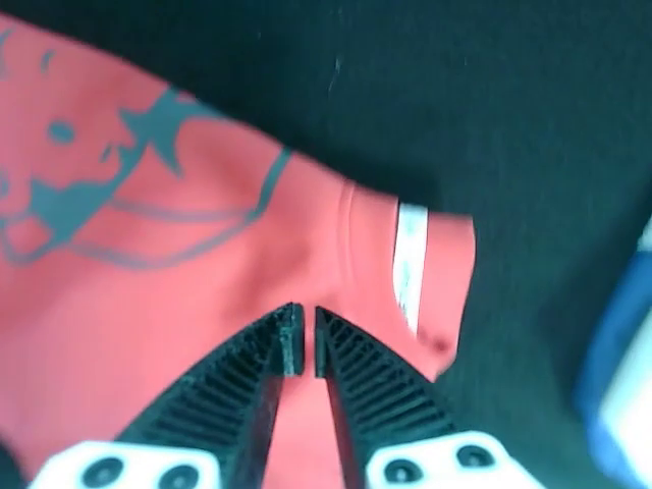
1. Estimate depth: the spot at [381, 35]. (Unit: inches) Roughly is fine.
8
2. Distance of the spot at [476, 417] from the lens? (Unit: inches) Roughly is fine.
8
3. Check: the spot at [536, 239] nearer than 10 inches to camera?
yes
4. The spot at [472, 460] vs the spot at [127, 46]: is the first one nearer the camera?
yes
